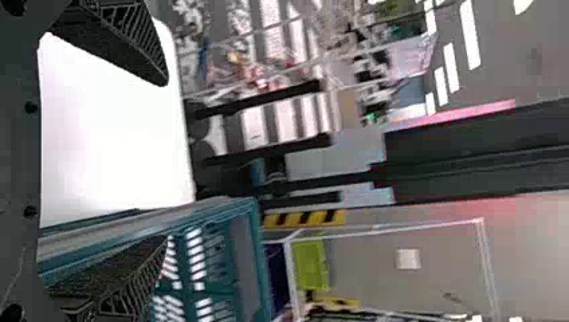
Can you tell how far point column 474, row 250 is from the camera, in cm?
177.0 centimeters
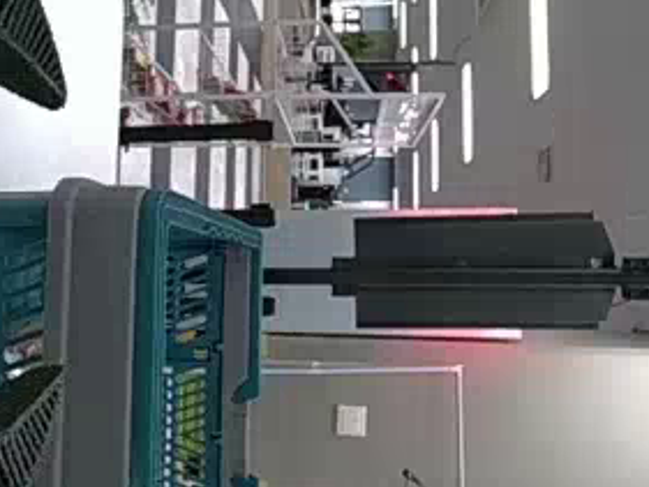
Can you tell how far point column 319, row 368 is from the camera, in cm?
205.5 centimeters
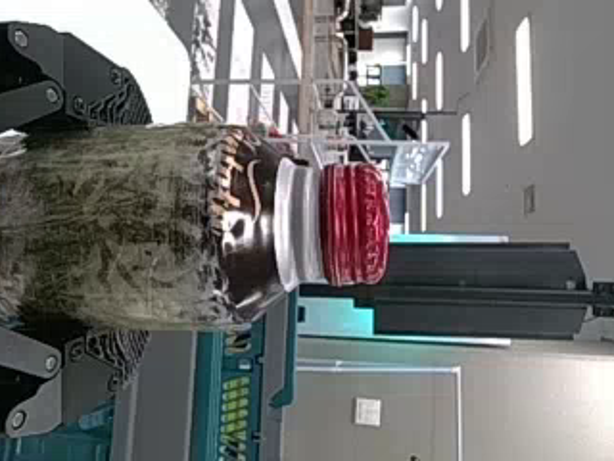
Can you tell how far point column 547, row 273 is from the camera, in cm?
141.6 centimeters
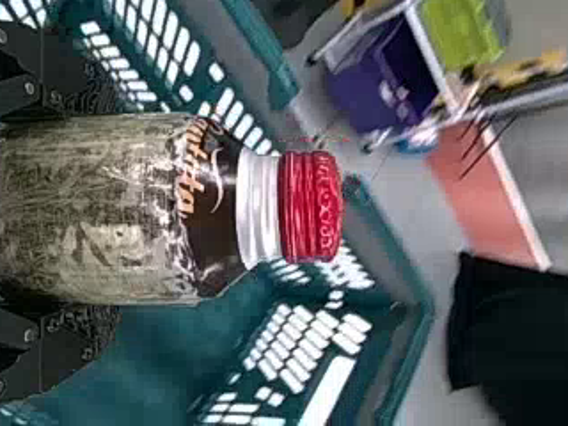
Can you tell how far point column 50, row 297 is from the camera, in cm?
13.6 centimeters
